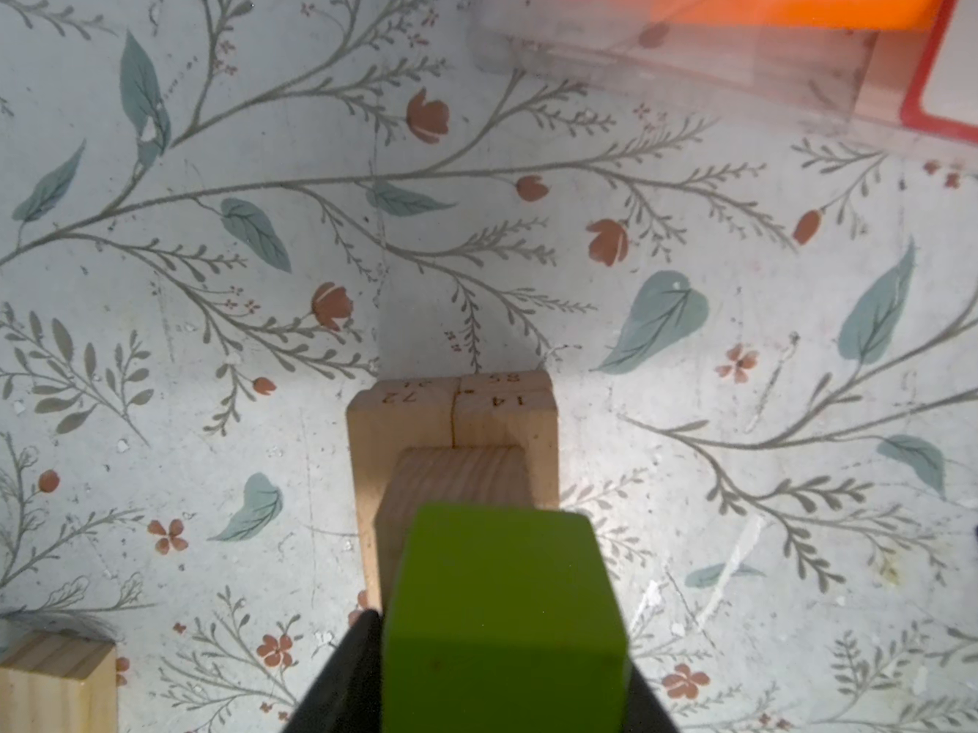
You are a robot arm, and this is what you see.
**Cropping steadily from the right border, which object starts losing pixels first: the numbered tan block @ (56, 679) or the lime green block @ (505, 673)?**
the lime green block

**Starting at the lime green block @ (505, 673) and applying the offset to the numbered tan block @ (56, 679) twice, on which side of the numbered tan block @ (56, 679) do you land, left or right?**
left

